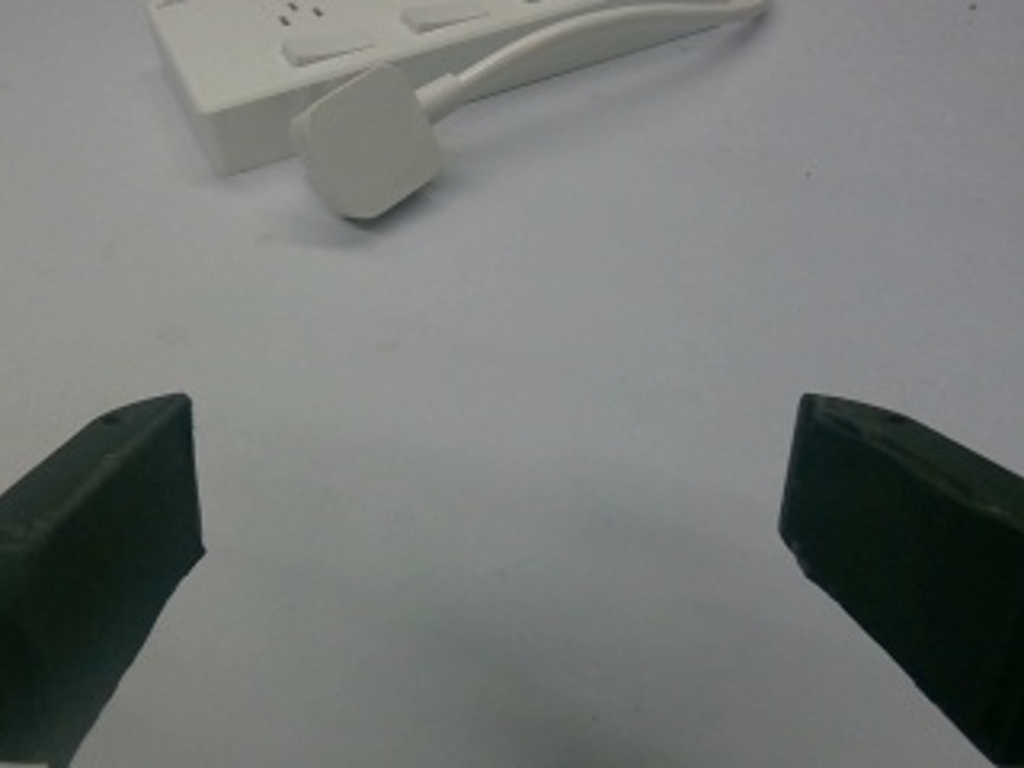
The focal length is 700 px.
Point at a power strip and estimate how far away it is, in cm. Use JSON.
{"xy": [257, 56], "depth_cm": 23.5}
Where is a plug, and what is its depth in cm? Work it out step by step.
Location: (366, 145)
Edge pixels: (307, 175), (428, 115)
Size in pixels = sqrt((428 - 307)^2 + (175 - 115)^2) = 135 px
Physical size ≈ 4.0 cm
Distance = focal length * physical size / size in pixels = 700 * 4.0 / 135 = 20.7 cm
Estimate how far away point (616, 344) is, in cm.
18.3
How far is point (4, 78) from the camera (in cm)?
28.4
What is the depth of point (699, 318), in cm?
18.8
